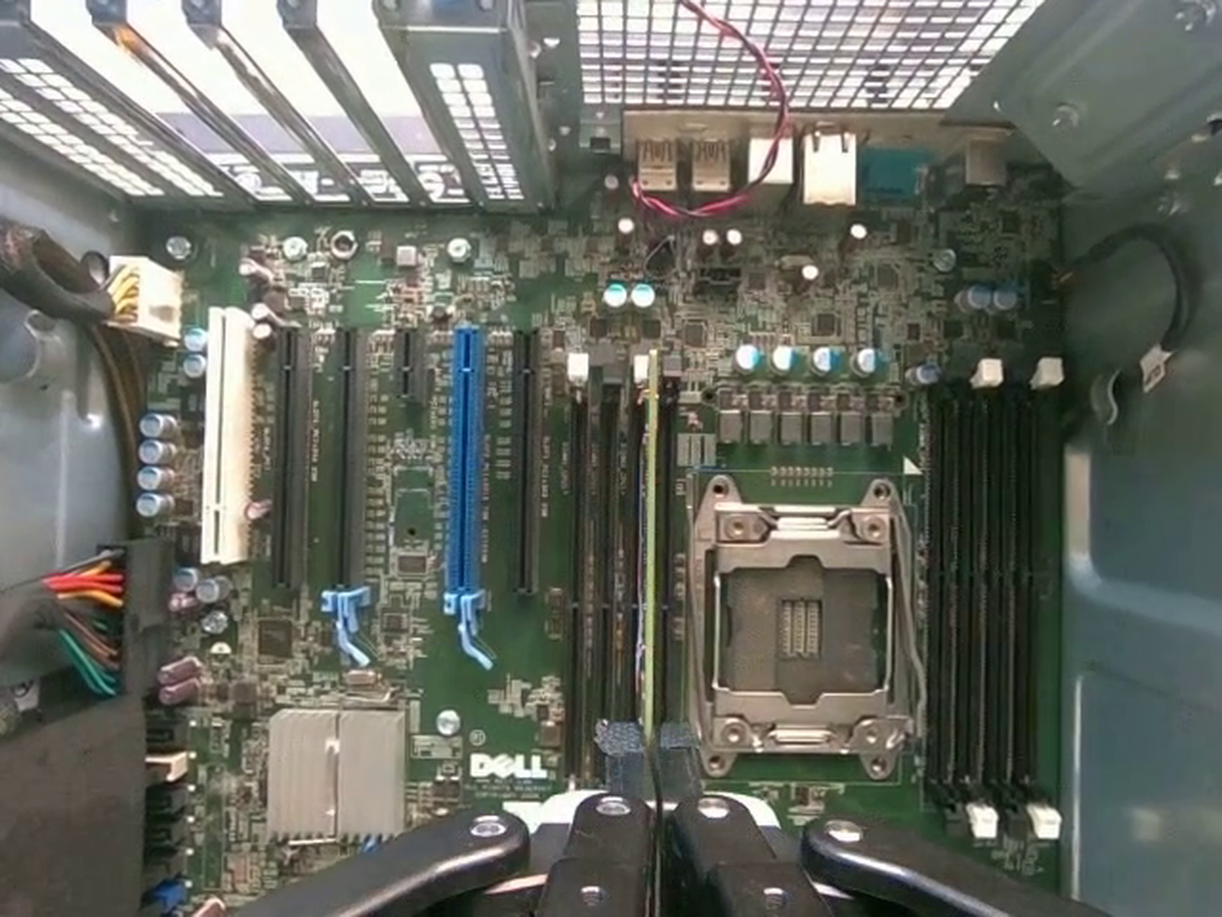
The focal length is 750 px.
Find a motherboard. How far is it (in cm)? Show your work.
Position in the image: (510, 486)
Endpoints: (179, 547), (1059, 528)
Apparent size = sqrt((1059 - 179)**2 + (547 - 528)**2) = 880 px
Actual size ~ 30.7 cm
Distance = focal length * actual size / apparent size = 750 * 30.7 / 880 = 26.2 cm
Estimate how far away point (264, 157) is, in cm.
22.6
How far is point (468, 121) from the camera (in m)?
0.20
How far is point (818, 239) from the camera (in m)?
0.26
